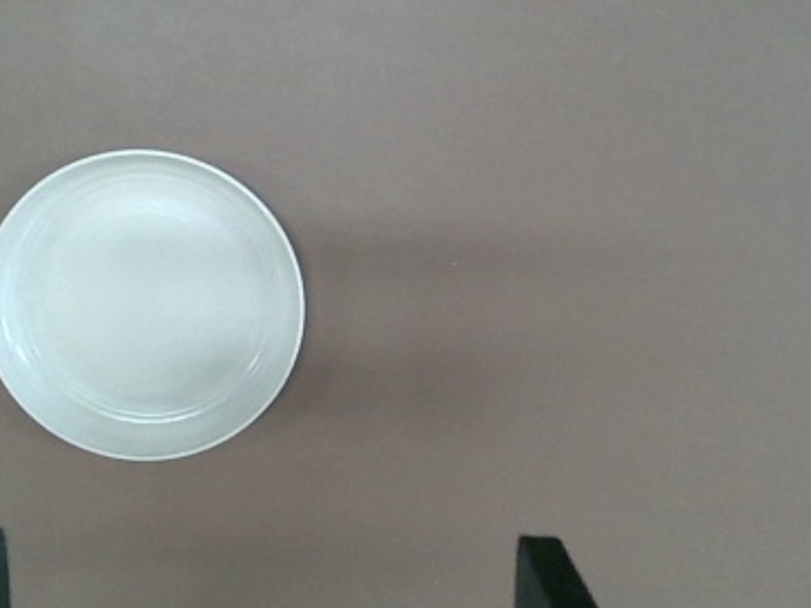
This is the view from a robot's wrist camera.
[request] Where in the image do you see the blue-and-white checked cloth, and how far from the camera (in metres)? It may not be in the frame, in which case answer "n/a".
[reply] n/a
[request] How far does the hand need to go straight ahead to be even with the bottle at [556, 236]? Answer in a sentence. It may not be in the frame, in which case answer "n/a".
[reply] n/a
